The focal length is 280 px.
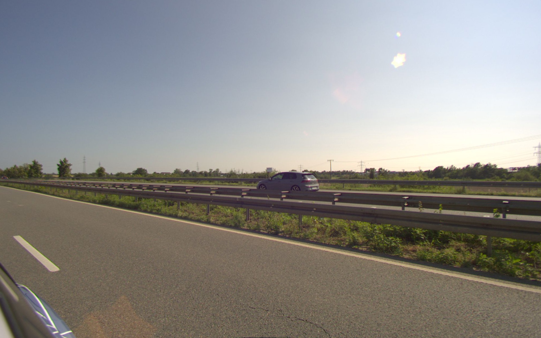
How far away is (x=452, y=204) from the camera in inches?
267

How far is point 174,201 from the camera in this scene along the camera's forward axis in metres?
12.8

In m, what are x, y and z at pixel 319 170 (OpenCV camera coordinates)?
(3.00, 0.15, 15.83)

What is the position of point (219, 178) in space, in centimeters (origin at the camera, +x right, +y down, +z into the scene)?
(-546, 117, 3280)

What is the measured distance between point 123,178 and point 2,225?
1823 inches

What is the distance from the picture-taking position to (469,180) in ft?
55.5

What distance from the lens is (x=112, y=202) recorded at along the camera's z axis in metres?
14.0

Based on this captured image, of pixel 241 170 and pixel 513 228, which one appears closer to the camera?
pixel 513 228

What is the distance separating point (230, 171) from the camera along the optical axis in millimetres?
38299

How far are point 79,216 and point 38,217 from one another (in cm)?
139

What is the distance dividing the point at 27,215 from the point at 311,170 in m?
12.9

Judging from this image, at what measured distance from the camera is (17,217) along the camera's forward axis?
9939 mm

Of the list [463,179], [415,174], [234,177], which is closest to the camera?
[463,179]

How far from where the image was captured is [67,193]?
2345cm

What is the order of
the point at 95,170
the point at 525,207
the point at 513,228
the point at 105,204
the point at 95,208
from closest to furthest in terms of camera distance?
the point at 513,228 < the point at 525,207 < the point at 95,208 < the point at 105,204 < the point at 95,170

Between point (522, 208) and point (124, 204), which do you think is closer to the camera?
point (522, 208)

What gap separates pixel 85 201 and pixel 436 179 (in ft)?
69.9

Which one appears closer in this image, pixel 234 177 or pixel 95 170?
pixel 234 177

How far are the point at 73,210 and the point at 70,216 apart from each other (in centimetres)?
227

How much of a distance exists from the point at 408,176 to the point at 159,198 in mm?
20294

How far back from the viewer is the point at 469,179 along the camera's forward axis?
16945 mm

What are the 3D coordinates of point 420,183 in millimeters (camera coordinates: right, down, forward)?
(10233, 992, 18670)

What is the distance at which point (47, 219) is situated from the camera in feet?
30.0
